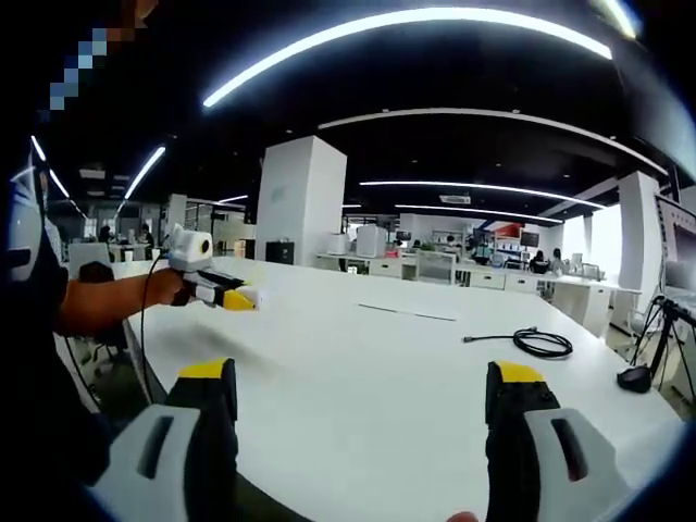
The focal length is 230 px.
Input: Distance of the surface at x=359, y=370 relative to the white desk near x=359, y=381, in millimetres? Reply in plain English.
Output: The estimated distance from the surface at x=359, y=370 to the white desk near x=359, y=381 is 30 mm.
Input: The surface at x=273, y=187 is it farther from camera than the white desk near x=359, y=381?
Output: Yes.
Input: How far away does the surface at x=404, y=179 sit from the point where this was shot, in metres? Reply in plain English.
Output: The surface at x=404, y=179 appears at a camera distance of 4.99 m.
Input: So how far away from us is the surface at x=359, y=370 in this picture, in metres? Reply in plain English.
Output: Looking through the camera, the surface at x=359, y=370 is about 0.32 m away.
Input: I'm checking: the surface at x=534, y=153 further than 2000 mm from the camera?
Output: Yes.
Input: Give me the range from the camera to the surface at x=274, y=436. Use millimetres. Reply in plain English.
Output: In this image, the depth of the surface at x=274, y=436 is roughly 165 mm.
